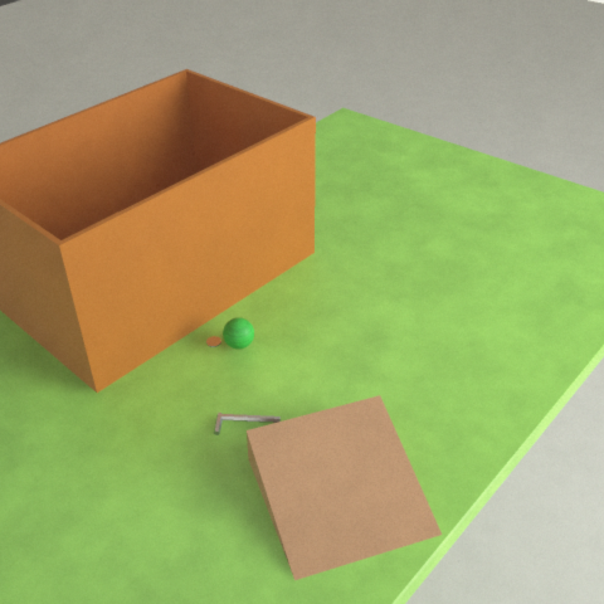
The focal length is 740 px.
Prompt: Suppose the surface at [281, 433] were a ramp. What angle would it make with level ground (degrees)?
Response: 17

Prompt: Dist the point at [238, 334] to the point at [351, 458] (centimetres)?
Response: 23

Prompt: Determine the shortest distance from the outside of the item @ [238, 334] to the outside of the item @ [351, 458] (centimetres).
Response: 16

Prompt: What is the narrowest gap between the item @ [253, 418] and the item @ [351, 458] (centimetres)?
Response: 4

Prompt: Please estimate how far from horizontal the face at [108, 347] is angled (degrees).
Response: 90

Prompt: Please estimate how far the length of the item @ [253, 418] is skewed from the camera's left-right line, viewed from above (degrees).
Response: 3

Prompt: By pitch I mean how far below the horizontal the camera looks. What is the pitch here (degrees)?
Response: 39

